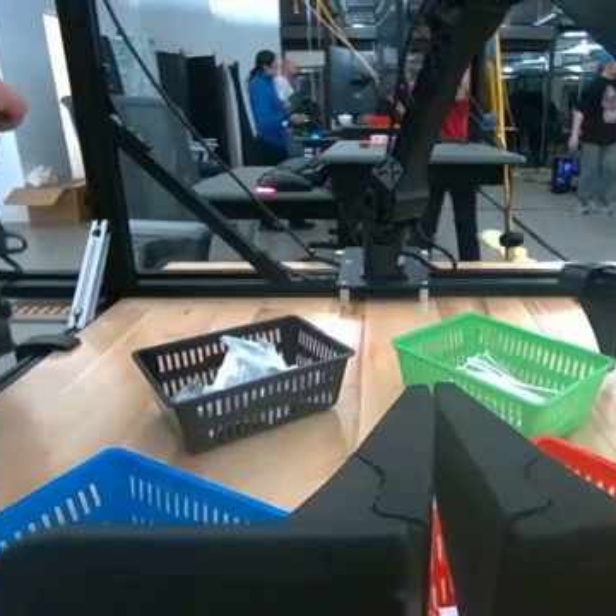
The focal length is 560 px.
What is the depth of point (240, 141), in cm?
340.5
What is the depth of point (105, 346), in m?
0.608
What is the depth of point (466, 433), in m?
0.082
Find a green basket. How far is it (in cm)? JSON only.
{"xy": [548, 361], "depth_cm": 48.5}
